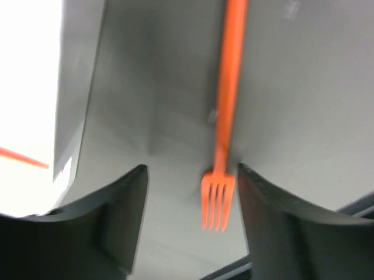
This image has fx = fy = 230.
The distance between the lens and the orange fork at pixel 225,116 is 13 cm.
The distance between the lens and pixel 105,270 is 8 cm.
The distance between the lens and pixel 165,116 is 14 cm.
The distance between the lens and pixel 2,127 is 15 cm.
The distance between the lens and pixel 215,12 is 10 cm.
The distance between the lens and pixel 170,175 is 17 cm.
